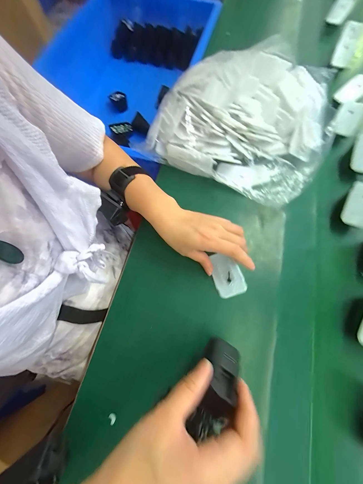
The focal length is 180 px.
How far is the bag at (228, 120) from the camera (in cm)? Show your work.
Endpoints: (177, 80), (330, 146)
Real span ≈ 32.4 cm
Apparent span = sqrt((330 - 177)^2 + (146 - 80)^2) = 167 px
Distance = focal length * real span / apparent span = 180 * 32.4 / 167 = 34.9 cm
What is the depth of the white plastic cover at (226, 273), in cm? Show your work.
Endpoints: (219, 254), (233, 297)
Real span ≈ 7.2 cm
Apparent span = sqrt((233 - 219)^2 + (297 - 254)^2) = 45 px
Distance = focal length * real span / apparent span = 180 * 7.2 / 45 = 28.8 cm
